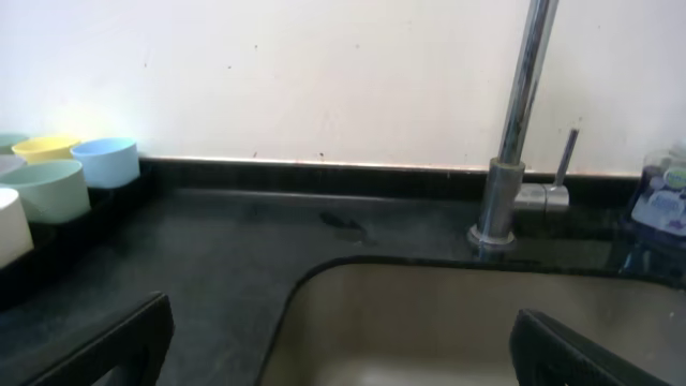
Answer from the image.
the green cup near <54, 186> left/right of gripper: Left.
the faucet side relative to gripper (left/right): Right.
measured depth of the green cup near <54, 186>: 37.5 cm.
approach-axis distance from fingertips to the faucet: 26.9 cm.
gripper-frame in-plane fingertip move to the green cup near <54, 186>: 31.5 cm to the left and 9.1 cm down.
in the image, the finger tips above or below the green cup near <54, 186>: Below.
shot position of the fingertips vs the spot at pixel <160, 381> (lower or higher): Higher.
